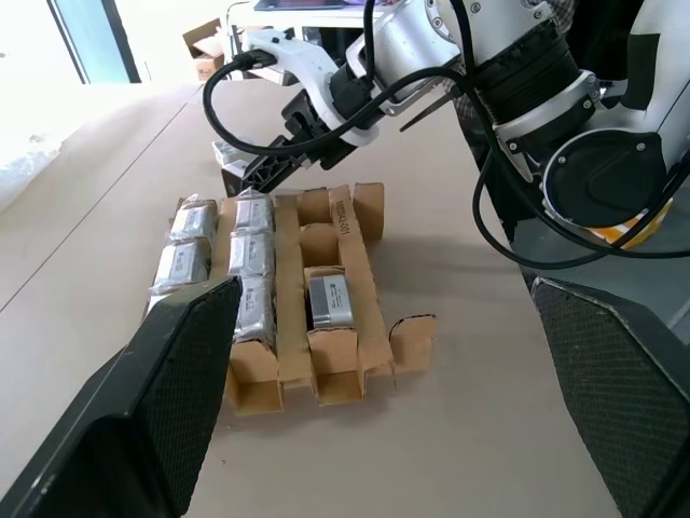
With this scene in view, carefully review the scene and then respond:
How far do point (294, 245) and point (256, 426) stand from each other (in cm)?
11.9

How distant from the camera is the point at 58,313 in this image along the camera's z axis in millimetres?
309

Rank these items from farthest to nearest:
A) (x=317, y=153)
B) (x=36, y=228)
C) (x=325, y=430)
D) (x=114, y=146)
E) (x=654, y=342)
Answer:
(x=114, y=146)
(x=36, y=228)
(x=317, y=153)
(x=325, y=430)
(x=654, y=342)

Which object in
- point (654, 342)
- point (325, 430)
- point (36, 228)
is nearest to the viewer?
point (654, 342)

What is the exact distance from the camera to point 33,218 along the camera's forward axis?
408 mm

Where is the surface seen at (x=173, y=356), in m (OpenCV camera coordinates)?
(-0.027, 0.015, 0.066)

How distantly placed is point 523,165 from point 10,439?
343mm

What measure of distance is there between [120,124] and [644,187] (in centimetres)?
60.9

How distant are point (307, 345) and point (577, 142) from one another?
18.8 centimetres

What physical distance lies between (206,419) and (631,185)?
25.8cm

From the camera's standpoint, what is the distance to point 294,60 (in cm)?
28.2

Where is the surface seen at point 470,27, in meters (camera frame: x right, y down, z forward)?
(0.070, -0.131, 0.236)

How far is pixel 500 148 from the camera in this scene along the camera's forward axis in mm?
273

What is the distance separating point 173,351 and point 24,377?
0.273 metres

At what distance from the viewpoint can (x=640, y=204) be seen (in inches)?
9.52

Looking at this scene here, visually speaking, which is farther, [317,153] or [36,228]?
[36,228]

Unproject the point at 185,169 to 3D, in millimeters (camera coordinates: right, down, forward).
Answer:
(-174, -100, 462)

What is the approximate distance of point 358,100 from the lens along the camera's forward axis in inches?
10.83

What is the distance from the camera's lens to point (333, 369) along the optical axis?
0.779ft

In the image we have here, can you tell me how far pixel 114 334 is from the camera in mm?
294

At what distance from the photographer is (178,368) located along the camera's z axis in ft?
0.222

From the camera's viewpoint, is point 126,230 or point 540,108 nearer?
point 540,108
